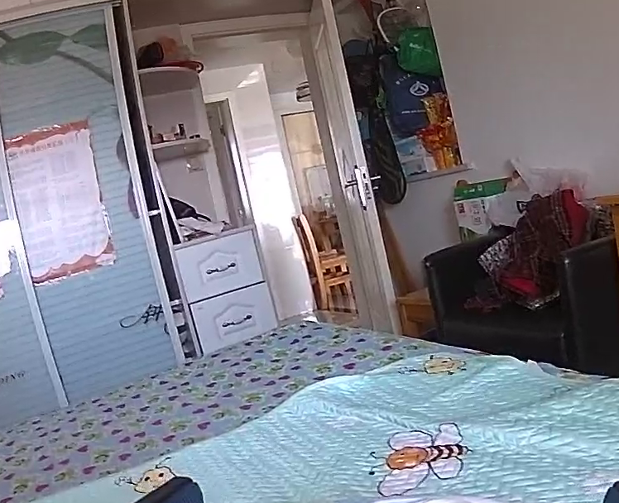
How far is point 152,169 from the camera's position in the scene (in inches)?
99.27

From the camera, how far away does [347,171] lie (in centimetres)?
292.2

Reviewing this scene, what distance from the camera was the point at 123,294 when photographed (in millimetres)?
2467

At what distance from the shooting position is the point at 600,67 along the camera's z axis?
186.5 centimetres

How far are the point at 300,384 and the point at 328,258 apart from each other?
392.3cm

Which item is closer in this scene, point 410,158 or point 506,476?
point 506,476

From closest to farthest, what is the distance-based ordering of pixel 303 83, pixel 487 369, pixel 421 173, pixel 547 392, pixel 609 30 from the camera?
pixel 547 392
pixel 487 369
pixel 609 30
pixel 421 173
pixel 303 83

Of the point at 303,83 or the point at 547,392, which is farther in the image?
the point at 303,83

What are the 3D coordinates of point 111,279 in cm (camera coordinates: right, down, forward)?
(-81.6, 9.4, 245.2)

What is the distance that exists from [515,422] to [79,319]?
2045 mm

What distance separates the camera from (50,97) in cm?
236.9

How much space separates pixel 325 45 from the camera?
112.58 inches

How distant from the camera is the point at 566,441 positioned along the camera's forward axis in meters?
0.64

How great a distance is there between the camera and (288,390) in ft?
3.90

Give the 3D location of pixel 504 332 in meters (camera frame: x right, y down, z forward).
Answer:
(0.536, 0.221, 1.637)

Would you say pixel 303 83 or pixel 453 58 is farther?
pixel 303 83

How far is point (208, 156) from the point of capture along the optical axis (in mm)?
3048

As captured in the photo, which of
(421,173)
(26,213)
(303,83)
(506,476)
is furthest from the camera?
(303,83)

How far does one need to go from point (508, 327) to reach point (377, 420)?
88.3 cm

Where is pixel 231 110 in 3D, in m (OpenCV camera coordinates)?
(-0.438, -0.772, 3.314)

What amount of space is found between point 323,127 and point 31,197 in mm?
1624

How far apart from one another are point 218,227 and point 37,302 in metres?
0.85

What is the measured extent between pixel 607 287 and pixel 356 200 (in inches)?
61.99
